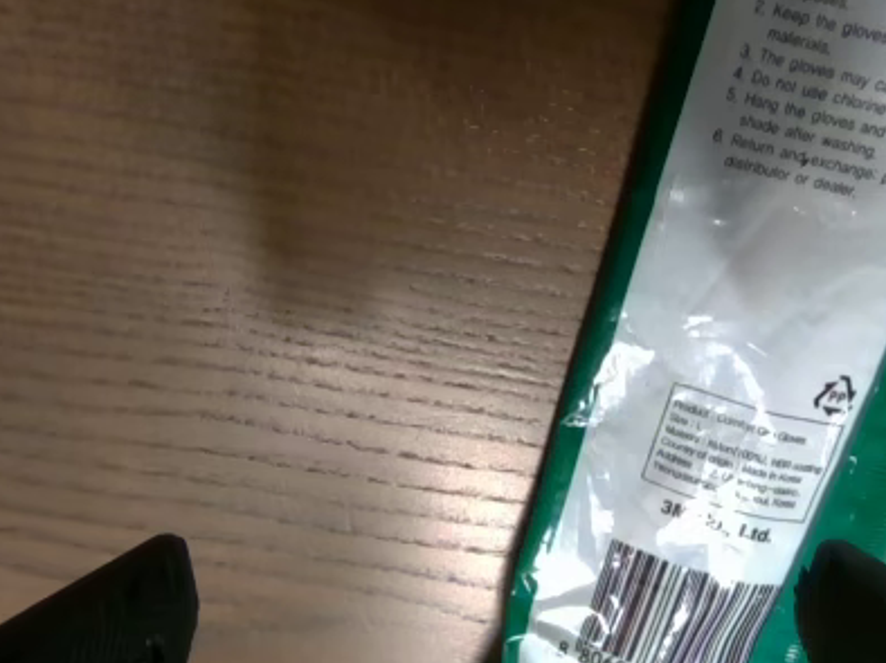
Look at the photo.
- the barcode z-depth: 0.15 m
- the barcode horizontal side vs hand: right
